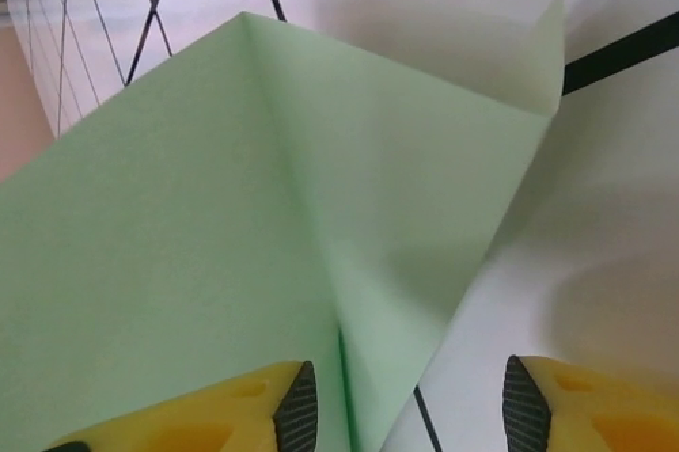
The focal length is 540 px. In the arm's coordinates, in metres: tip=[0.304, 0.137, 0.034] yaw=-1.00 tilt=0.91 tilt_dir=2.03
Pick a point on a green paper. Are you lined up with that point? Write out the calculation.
Green paper: pixel (364, 162)
Spot straight below the gripper: (505, 332)
Error right in the image ~ -0.034 m
Error up in the image ~ 0.029 m
Image right, in the arm's axes = (cos(yaw), sin(yaw)) = (cos(-1.00), sin(-1.00)) = (0.540, -0.841)
Image up, in the arm's axes = (-sin(yaw), cos(yaw)) = (0.841, 0.540)
Move = error right * image right + error up * image up = -0.034 * (0.540, -0.841) + 0.029 * (0.841, 0.540) = (0.006, 0.044) m
Goal = tip + move = (0.304, 0.137) + (0.006, 0.044) = (0.310, 0.181) m
Distance to move = sqrt(0.006**2 + 0.044**2) = 0.044 m
Lined up (within 0.02 m)? 0.044 >= 0.02, so no
